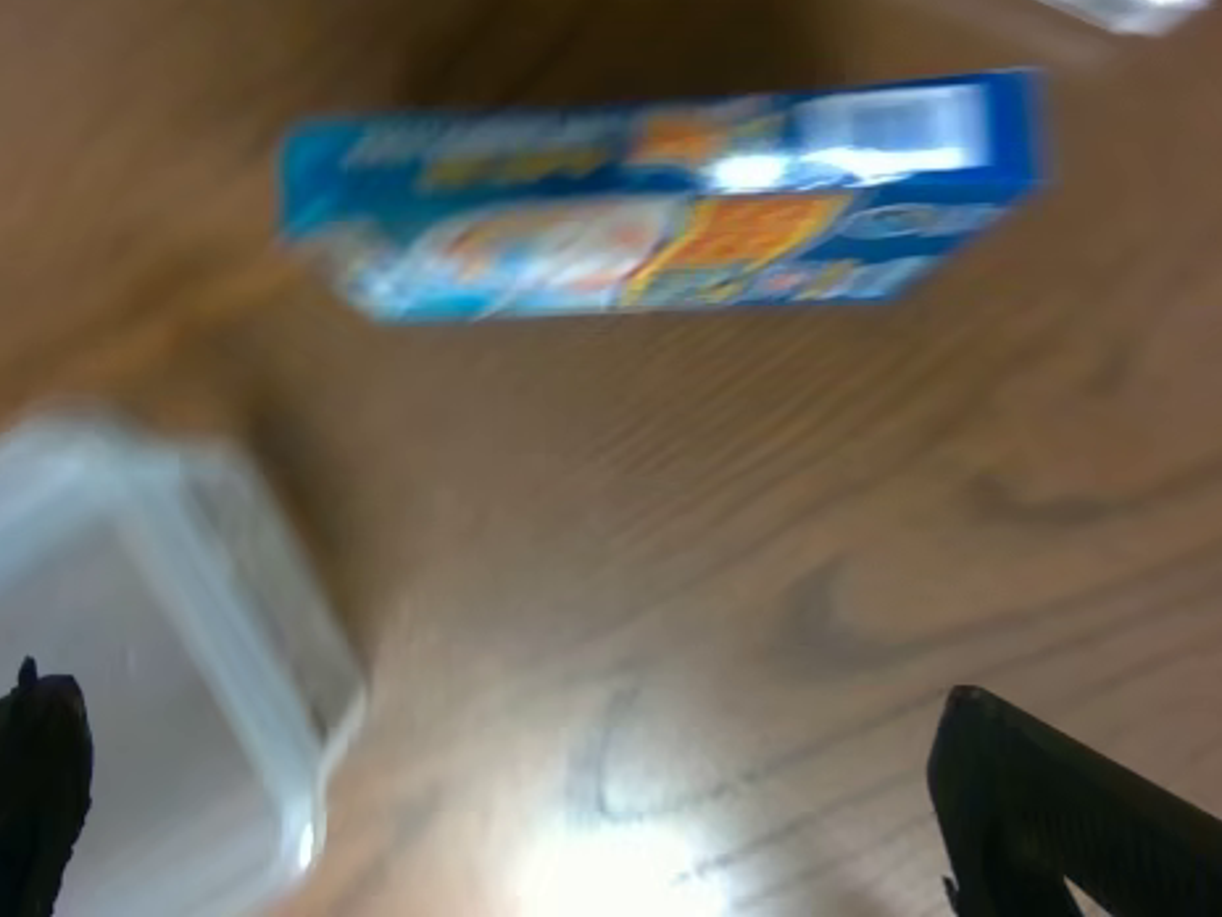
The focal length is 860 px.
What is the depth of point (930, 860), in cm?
28.6
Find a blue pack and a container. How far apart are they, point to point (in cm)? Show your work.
Blue pack: at (775, 196), depth ≈ 19.4 cm
Container: at (90, 552), depth ≈ 31.1 cm
Difference in the image plane ≈ 23.4 cm
Depth difference = 31.1 - 19.4 = 11.7 cm
Distance = √(difference in the image plane² + depth difference²) = √(23.4² + 11.7²) = 26.2 cm
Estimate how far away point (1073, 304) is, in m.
0.28
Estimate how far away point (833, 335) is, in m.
0.28
